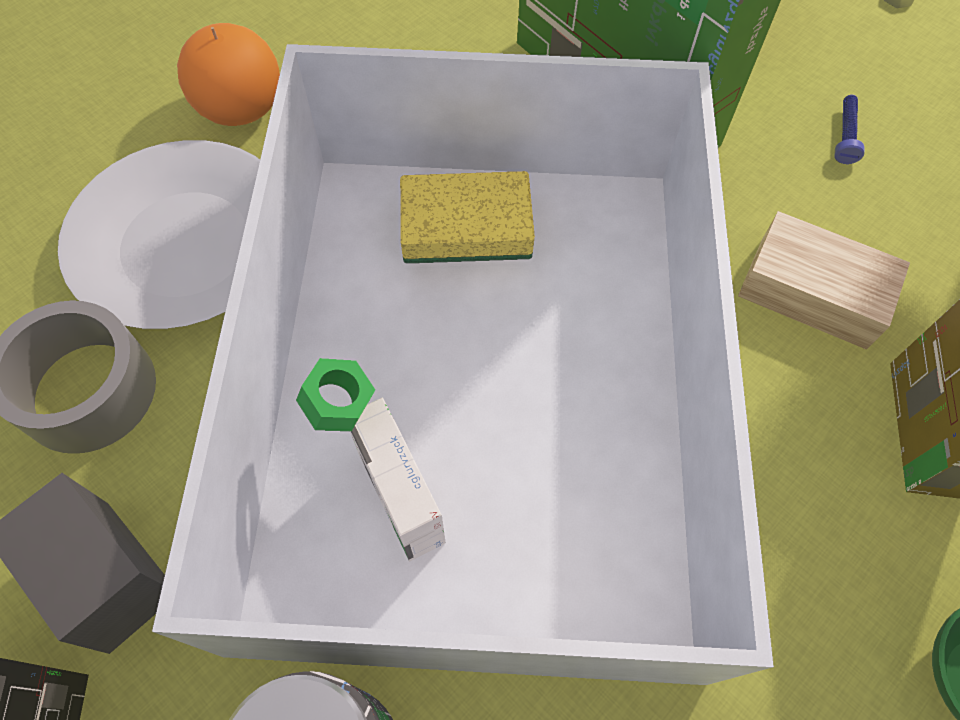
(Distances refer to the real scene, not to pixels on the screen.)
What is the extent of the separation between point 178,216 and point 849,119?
0.568 meters

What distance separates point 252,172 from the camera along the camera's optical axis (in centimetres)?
63.3

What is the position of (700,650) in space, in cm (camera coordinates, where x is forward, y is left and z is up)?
(37.6, -10.6, -14.0)

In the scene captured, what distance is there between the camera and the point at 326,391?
1.848ft

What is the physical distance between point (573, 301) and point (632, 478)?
5.71 inches

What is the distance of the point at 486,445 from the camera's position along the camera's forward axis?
54.6 centimetres

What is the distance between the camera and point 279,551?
0.512m

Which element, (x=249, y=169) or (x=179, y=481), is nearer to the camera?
(x=179, y=481)

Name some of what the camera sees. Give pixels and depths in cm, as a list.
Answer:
- nut [343, 378]: 47.7 cm
- block [80, 566]: 44.4 cm

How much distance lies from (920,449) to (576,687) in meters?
0.279

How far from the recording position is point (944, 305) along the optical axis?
1.977 feet

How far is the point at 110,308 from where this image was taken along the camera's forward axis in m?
0.574

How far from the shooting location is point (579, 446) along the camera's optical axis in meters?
0.546

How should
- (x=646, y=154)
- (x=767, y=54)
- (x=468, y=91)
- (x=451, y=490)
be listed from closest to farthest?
(x=451, y=490), (x=468, y=91), (x=646, y=154), (x=767, y=54)

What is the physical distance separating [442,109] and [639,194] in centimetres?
17.7

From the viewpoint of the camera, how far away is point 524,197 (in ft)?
1.989

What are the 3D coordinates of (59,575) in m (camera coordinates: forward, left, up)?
(0.442, 0.239, -0.122)

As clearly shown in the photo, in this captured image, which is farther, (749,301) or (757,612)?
(749,301)
